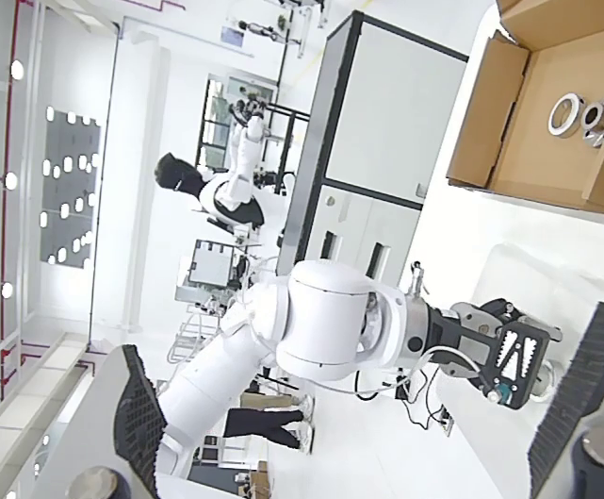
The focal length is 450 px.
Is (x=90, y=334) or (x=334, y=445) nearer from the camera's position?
(x=334, y=445)

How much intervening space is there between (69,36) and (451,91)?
6311 mm

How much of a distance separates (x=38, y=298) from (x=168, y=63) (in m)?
3.423

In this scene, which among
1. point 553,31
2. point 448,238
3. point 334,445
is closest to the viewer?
point 553,31

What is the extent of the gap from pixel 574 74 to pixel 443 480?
184.3 centimetres

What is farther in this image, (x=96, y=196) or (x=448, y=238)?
(x=96, y=196)

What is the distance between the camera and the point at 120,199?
247.28 inches

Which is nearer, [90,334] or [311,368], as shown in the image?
[311,368]

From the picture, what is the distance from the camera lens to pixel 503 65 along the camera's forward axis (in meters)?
0.660

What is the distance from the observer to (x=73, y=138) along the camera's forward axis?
6.186 meters

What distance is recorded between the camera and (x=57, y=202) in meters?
6.248

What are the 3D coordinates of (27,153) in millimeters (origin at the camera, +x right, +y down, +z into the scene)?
(-3243, -1083, 6015)

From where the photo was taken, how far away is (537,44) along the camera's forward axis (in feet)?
2.064

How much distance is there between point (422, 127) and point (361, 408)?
8.043ft

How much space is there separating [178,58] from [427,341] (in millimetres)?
6459

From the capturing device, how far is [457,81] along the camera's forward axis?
43.80 inches

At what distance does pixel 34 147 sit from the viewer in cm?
607.5

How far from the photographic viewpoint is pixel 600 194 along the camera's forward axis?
38.5 cm

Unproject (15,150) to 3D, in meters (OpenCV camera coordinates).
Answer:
(-3.372, -1.113, 6.003)

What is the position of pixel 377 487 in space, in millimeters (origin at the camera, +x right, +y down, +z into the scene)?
(406, 1441, 2531)

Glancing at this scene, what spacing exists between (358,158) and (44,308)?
6.445m

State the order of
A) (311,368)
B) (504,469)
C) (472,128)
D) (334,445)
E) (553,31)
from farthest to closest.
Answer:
(334,445) → (472,128) → (553,31) → (504,469) → (311,368)

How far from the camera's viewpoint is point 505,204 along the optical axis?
2.061ft
